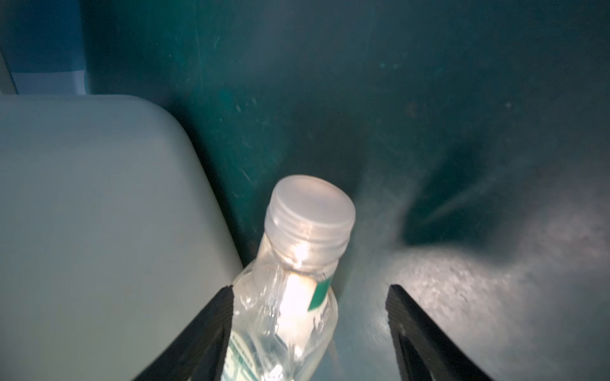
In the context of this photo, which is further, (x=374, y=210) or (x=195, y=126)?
(x=195, y=126)

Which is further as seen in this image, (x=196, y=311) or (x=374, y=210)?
(x=196, y=311)

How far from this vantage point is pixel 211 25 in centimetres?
12.4

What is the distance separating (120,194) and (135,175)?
0.040 ft

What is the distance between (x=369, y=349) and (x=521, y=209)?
0.12 m

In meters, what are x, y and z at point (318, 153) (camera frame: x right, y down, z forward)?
(0.006, -0.010, 0.111)

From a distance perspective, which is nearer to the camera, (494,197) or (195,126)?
(494,197)

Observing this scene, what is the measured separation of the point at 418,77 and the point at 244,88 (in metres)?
0.09

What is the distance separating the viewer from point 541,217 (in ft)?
0.23

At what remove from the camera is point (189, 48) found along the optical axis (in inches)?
5.54

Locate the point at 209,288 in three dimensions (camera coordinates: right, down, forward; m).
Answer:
(-0.068, 0.075, 0.150)

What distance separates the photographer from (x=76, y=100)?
124 mm

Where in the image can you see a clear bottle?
(297, 251)

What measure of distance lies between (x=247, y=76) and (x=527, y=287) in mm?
153

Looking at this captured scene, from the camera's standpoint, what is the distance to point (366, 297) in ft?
0.41

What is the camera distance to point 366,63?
85 millimetres

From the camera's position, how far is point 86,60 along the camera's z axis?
0.24m

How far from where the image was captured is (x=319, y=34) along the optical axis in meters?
0.09
